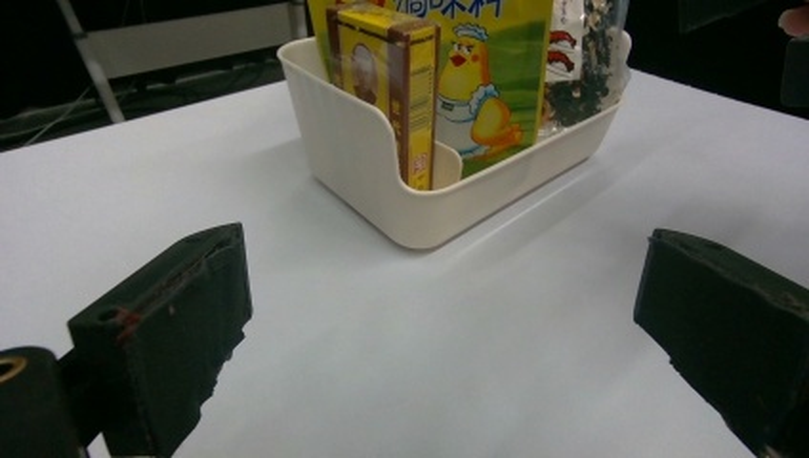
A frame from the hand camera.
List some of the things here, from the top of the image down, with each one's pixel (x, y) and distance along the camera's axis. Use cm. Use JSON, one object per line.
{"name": "yellow green seasoning packet", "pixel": [493, 52], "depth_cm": 22.1}
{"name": "yellow box", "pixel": [388, 60], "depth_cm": 19.6}
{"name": "clear plastic food packet", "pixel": [586, 69], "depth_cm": 29.9}
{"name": "white plastic bin", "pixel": [348, 142], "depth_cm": 23.3}

